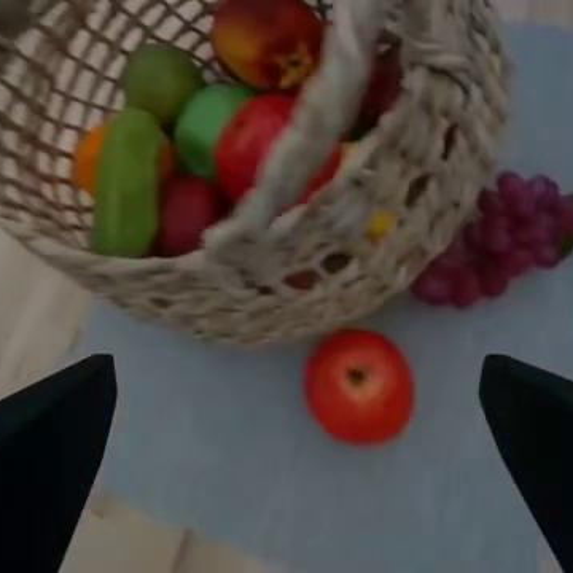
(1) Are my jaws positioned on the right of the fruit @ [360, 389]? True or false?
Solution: False.
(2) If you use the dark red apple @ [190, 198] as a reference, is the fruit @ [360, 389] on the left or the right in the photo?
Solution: right
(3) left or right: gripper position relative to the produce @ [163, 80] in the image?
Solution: right
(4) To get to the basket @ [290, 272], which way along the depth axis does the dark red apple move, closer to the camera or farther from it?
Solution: closer
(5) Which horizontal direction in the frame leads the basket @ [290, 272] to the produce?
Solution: left
